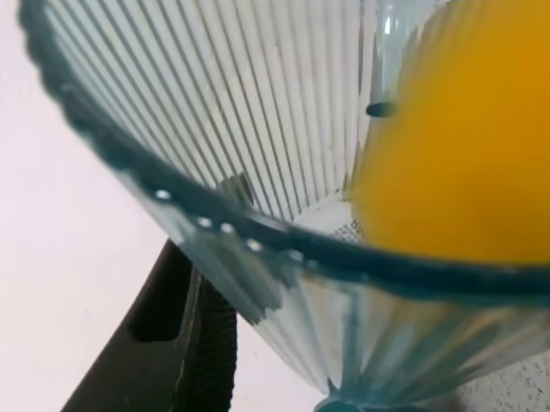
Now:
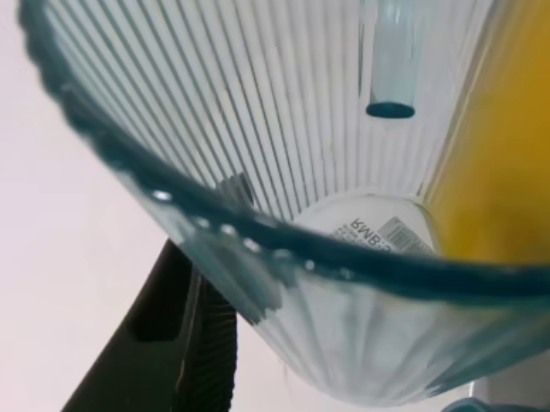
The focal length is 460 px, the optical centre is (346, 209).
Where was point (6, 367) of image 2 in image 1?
out of view
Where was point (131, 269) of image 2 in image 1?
out of view
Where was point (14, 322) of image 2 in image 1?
out of view
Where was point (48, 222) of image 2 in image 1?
out of view
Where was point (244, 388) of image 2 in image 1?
hidden
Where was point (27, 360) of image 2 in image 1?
out of view
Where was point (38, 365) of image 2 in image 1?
out of view
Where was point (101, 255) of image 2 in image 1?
out of view
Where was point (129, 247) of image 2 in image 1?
out of view
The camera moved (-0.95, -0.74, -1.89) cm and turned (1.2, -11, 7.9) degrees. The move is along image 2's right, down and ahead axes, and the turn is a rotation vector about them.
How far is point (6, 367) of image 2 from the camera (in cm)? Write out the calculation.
In image 1: out of view, so can't triangulate
Depth by eye ≈ 44.8 cm
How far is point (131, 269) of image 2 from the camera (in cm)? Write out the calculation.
In image 1: out of view, so can't triangulate
Depth by eye ≈ 43.6 cm
